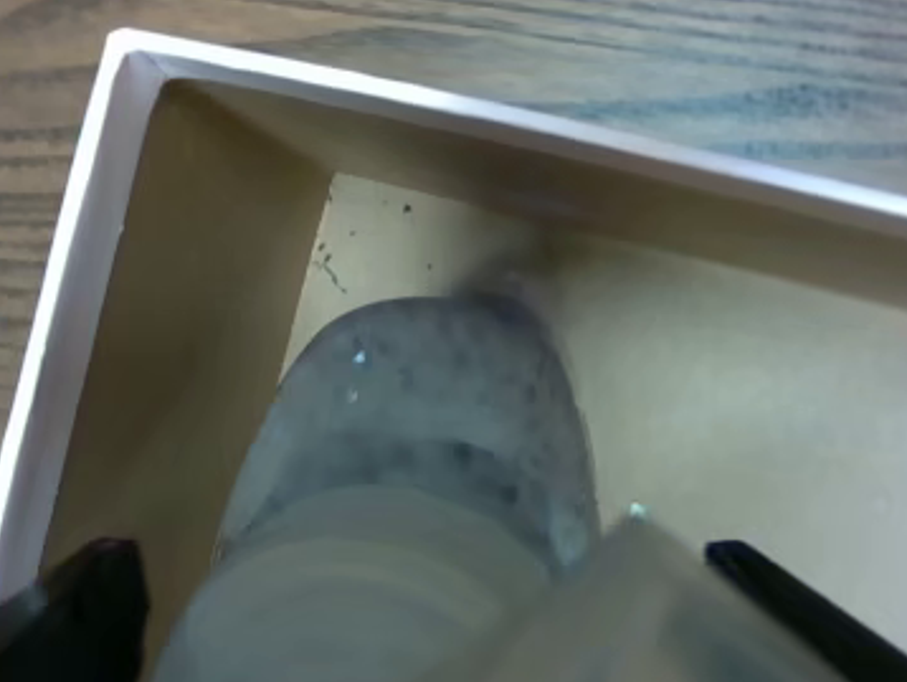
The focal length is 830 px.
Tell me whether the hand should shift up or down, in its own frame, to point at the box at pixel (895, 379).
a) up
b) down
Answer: b)
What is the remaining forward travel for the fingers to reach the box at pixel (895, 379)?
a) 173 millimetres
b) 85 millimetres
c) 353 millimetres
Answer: b)
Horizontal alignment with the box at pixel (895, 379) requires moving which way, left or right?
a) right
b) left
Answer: a)
